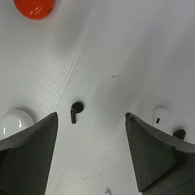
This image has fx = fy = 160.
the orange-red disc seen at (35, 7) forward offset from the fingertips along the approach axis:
115mm.
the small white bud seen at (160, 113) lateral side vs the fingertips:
Right.
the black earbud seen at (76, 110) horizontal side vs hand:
Left.
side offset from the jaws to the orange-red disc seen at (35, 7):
Left 65mm.
